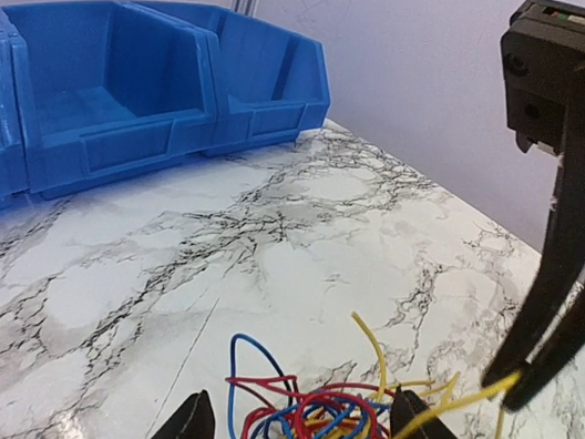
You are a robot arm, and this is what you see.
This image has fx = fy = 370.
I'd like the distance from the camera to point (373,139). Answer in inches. 21.2 inches.
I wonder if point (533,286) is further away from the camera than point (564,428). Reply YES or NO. NO.
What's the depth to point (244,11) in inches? 23.4 inches.
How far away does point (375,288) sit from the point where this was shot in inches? 10.1 inches.
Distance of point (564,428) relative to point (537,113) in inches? 8.9 inches.
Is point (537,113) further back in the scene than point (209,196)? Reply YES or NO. NO.
